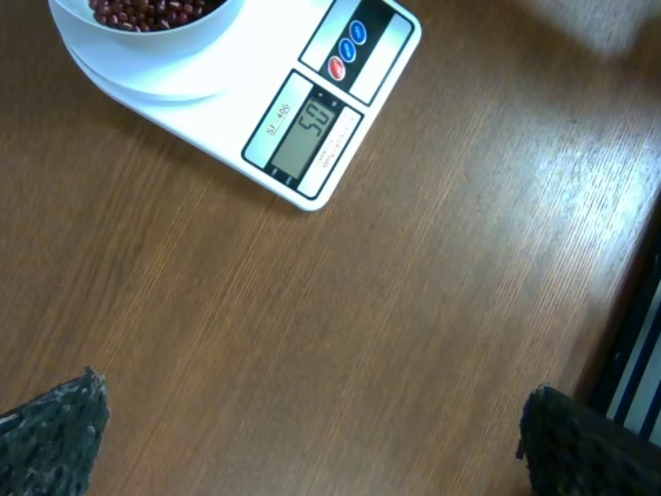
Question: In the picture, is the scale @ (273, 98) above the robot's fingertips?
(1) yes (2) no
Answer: (1)

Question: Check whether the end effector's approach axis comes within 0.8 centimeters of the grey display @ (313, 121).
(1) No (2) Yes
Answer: (1)

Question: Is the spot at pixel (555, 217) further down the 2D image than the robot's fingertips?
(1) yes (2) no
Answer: (2)

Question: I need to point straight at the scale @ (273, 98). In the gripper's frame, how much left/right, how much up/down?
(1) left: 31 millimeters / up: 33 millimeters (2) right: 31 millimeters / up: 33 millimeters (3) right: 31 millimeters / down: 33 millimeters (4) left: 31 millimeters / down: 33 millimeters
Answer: (1)

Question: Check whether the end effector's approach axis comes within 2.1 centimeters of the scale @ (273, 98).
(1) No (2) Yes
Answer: (1)

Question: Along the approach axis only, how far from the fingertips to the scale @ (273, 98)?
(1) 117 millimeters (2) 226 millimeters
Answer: (2)

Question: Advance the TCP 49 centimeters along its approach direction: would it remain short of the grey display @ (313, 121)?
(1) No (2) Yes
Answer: (1)

